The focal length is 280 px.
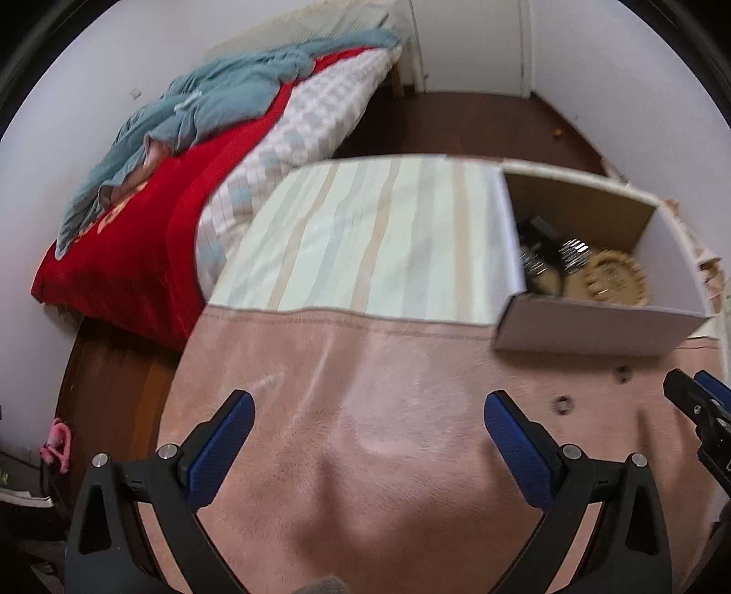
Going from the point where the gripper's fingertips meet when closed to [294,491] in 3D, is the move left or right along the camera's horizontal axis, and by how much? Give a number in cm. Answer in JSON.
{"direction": "left", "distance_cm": 4.8}

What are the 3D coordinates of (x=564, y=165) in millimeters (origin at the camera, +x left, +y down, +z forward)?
(-937, -693, 955)

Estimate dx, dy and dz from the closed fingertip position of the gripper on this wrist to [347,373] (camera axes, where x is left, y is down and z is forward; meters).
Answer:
(0.014, 0.009, 0.062)

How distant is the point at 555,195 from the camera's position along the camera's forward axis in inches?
6.98

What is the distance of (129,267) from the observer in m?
0.33

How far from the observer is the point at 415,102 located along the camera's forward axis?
1.54 meters

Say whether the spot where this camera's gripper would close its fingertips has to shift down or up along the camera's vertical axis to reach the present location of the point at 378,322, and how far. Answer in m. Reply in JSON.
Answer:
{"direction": "up", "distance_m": 0.026}

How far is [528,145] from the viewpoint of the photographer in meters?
1.07

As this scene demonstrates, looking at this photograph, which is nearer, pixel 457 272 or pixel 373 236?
pixel 457 272

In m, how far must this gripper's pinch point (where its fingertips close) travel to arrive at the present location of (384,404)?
0.06

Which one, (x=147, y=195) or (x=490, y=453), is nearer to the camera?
(x=490, y=453)

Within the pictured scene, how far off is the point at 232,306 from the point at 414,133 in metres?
1.42

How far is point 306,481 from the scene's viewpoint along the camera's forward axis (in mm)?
157

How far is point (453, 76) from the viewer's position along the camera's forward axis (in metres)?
1.50

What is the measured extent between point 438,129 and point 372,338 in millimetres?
1476

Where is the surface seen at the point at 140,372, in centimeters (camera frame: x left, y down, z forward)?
(87.9, 23.7, 80.0)

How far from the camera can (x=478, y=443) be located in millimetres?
152

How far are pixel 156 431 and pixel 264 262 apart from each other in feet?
2.77

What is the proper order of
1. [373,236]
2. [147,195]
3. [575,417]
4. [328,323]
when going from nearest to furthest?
[575,417]
[328,323]
[373,236]
[147,195]

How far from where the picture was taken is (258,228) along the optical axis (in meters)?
0.30

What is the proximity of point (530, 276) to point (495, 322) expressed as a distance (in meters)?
0.06

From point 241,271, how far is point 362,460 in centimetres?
21.5

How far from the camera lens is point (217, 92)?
452 millimetres

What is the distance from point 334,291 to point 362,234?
0.07m

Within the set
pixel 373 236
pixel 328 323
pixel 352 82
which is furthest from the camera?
pixel 352 82

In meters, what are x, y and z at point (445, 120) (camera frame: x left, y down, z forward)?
(-0.447, -1.093, 1.301)

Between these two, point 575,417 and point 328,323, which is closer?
point 575,417
